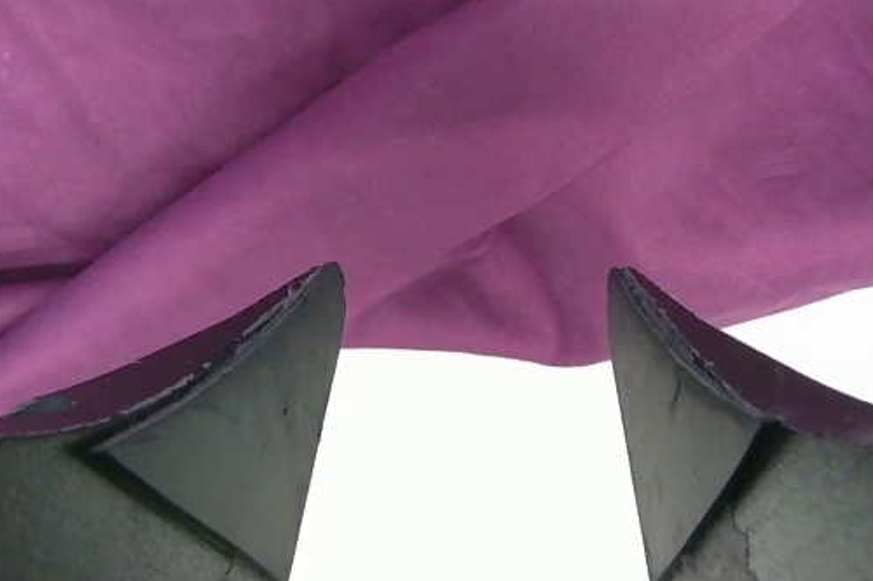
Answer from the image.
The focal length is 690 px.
[INFO] remaining gripper advance to the purple cloth near (x=777, y=96): 0.125 meters
[INFO] side offset from the gripper to the purple cloth near (x=777, y=96): right by 0.114 meters
